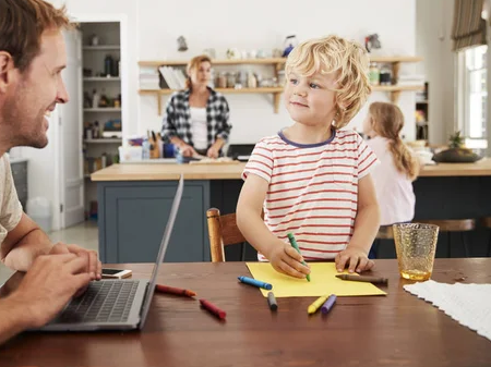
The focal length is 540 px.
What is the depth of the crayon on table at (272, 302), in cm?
87.4
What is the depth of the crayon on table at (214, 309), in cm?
85.5
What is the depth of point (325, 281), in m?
1.007
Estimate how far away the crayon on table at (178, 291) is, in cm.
96.6
